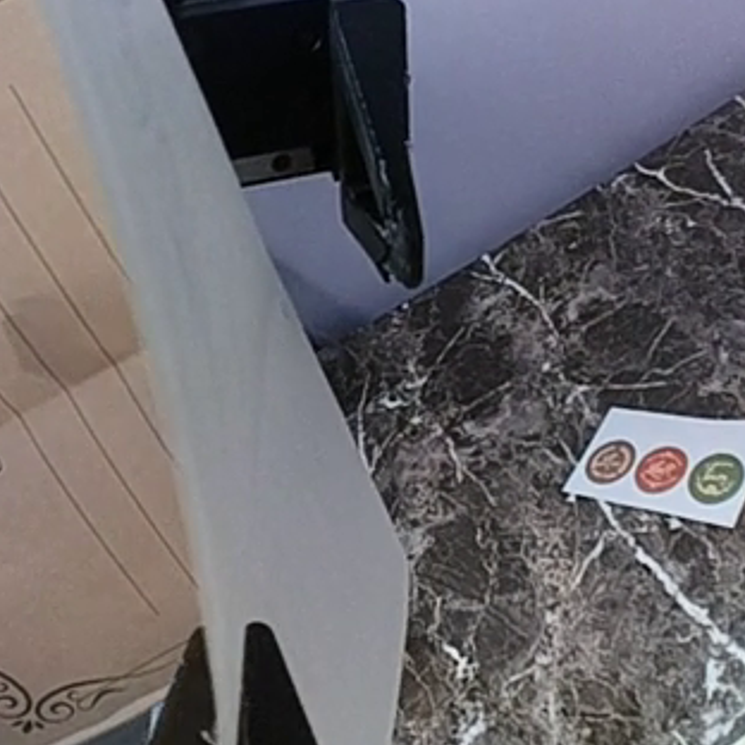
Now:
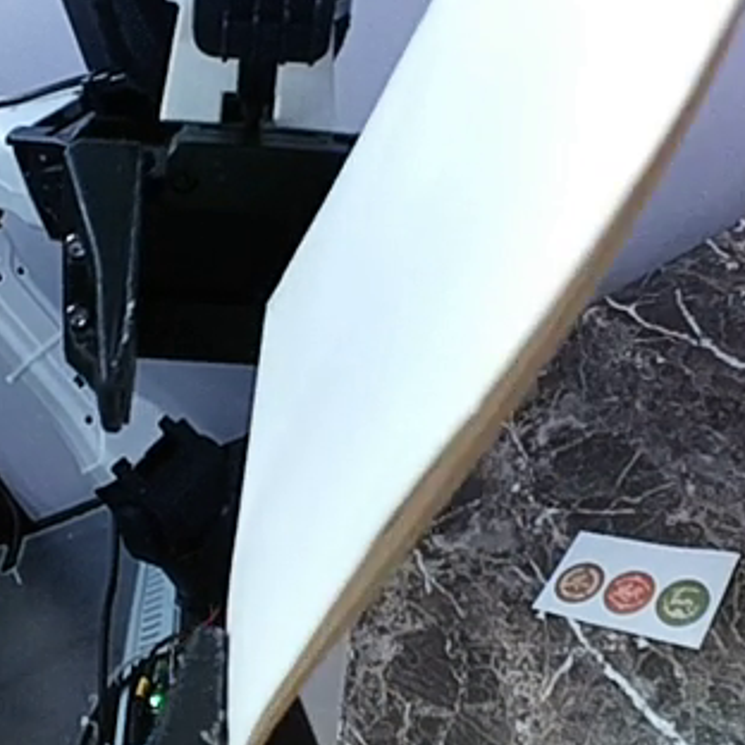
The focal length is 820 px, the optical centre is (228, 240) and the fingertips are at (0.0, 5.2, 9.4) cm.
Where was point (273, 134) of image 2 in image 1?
[185, 2]
